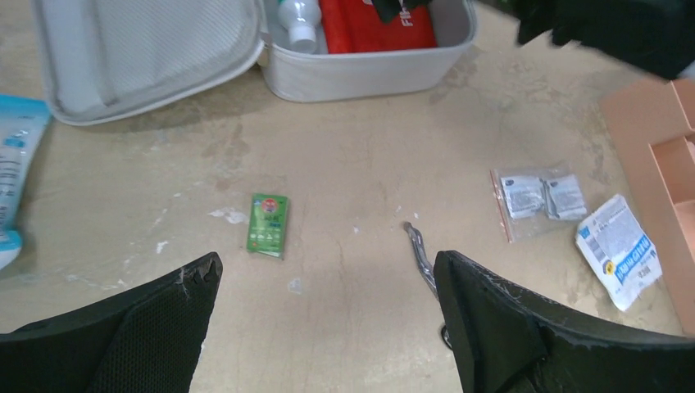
the case at (x=134, y=53) left-right relation to gripper - left
tool tip to the green sachet - 8 in
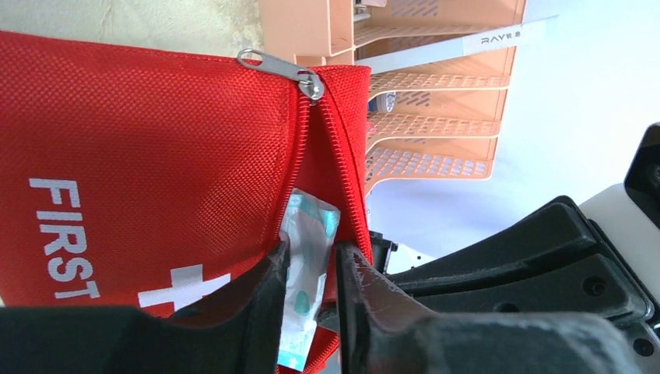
the red pouch left-right relation to gripper - left
